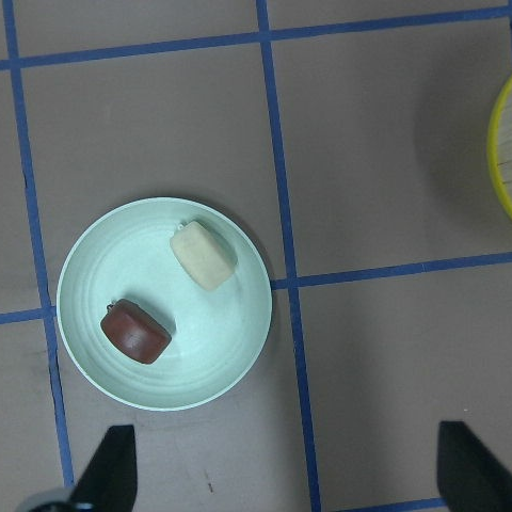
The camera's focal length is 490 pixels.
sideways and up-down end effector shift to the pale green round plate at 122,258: 5.2 inches left; 0.9 inches up
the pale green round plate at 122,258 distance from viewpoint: 19.0 inches
